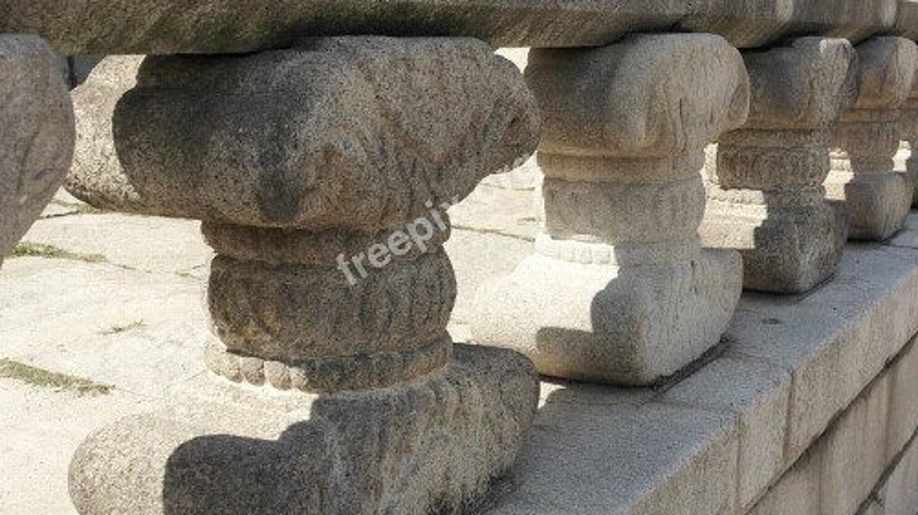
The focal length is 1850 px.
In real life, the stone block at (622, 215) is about 0.44 m long.
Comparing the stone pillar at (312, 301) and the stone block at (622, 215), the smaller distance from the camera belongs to the stone pillar.
